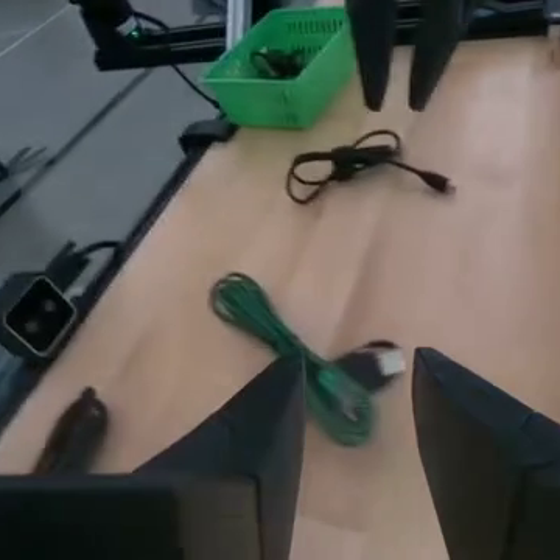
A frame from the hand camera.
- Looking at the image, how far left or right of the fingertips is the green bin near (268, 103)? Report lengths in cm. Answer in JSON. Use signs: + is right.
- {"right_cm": -5.4}
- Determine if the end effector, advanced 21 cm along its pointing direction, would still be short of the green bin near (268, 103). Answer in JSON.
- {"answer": true}
